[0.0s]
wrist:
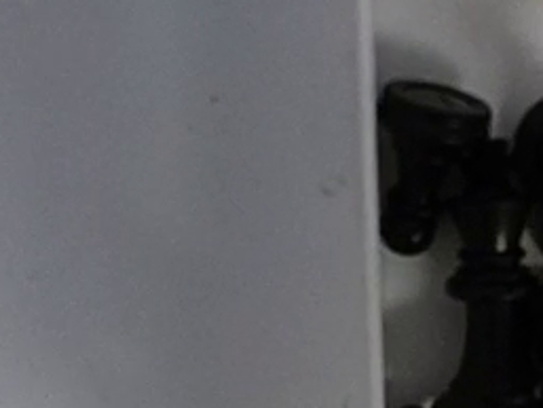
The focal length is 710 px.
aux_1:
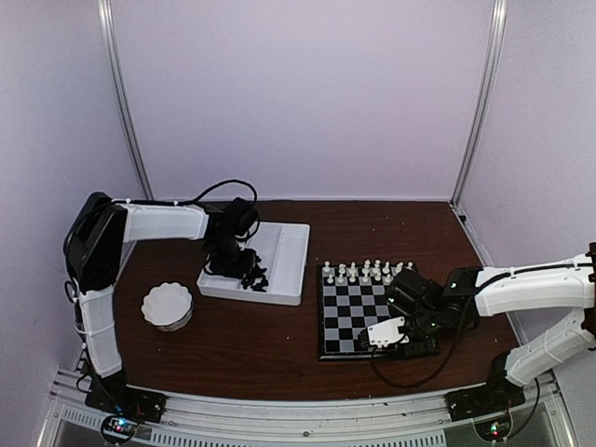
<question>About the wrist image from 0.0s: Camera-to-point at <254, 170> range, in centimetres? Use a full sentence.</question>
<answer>The point at <254, 170> appears at a camera distance of 11.2cm.</answer>
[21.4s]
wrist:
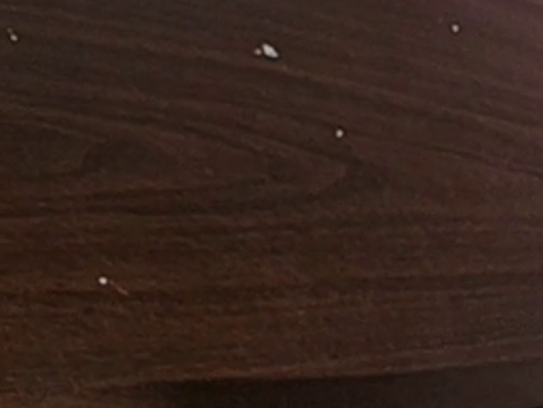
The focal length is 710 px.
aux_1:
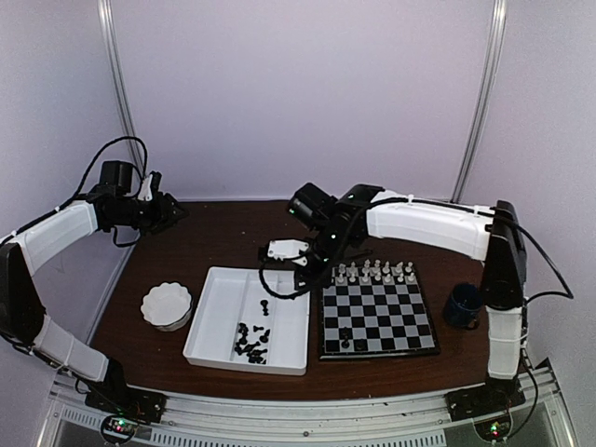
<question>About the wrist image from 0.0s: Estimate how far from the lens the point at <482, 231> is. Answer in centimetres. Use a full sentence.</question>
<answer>As far as I can tell, the point at <482, 231> is 10.2cm from the camera.</answer>
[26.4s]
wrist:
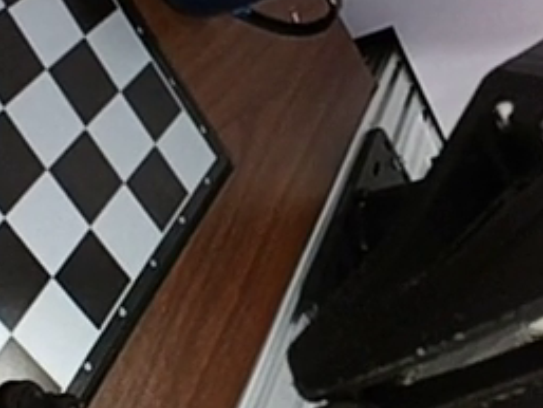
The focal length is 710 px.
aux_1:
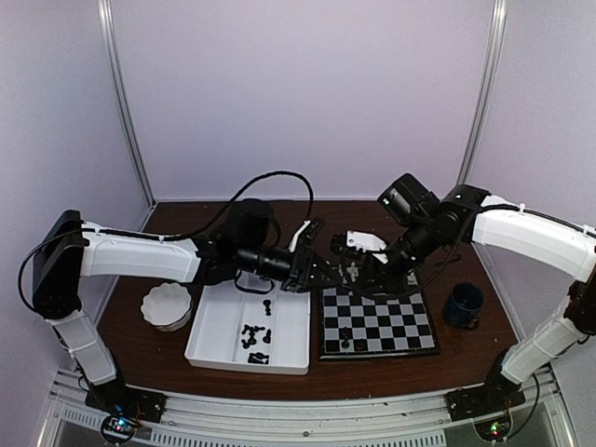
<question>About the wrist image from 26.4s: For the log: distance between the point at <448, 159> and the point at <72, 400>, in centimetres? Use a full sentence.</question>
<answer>The actual distance between the point at <448, 159> and the point at <72, 400> is close to 16.4cm.</answer>
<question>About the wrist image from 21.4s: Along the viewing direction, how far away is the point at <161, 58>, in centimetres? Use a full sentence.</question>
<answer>The image puts the point at <161, 58> at a depth of 32.2cm.</answer>
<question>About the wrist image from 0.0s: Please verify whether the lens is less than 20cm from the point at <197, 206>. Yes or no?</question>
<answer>yes</answer>
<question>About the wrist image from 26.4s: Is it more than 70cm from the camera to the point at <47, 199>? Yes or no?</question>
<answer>no</answer>
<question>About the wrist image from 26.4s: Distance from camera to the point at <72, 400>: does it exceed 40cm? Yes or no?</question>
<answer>no</answer>
